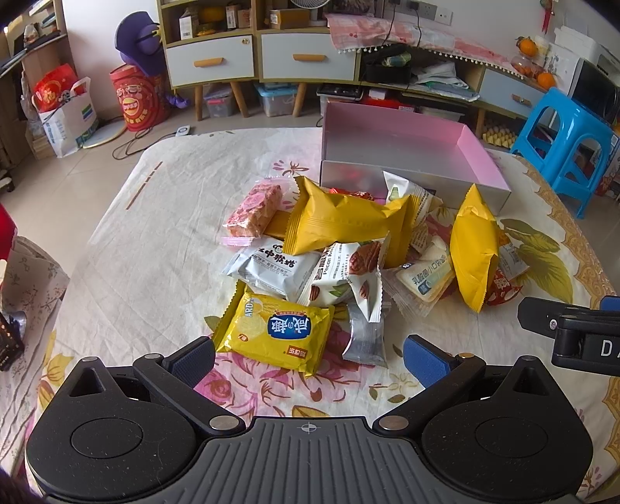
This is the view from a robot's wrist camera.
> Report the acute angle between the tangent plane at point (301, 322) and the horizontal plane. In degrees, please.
3°
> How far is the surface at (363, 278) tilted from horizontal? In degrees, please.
33°
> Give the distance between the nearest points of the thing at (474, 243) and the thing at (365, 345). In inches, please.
2.5 in
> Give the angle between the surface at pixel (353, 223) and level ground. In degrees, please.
39°
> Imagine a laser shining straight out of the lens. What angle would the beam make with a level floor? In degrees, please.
51°
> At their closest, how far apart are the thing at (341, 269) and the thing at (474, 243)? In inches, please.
2.4 in
